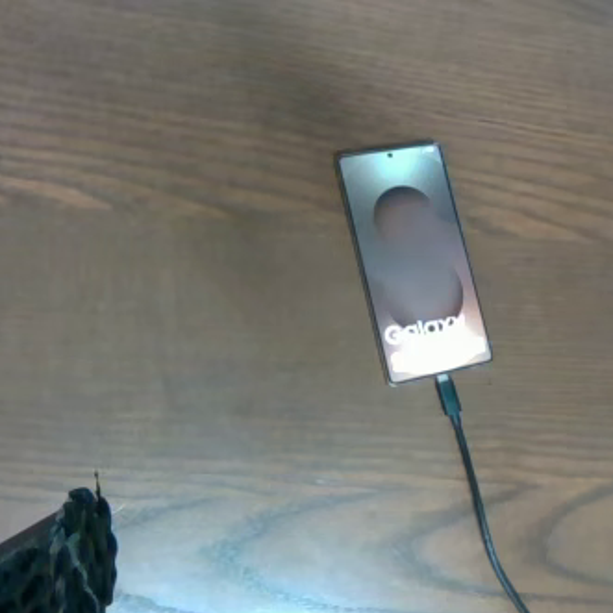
Query: Tell me the gap between the fingertips and the phone located at 395,184. In centimetres, please. Digits only.
Result: 35.6
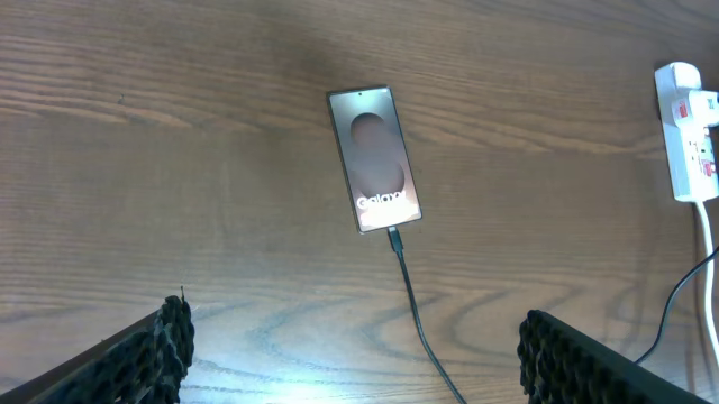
Query: Tell me the gap between the fingertips and the phone located at 363,111. In centimetres, please. Digits only.
Result: 35.6
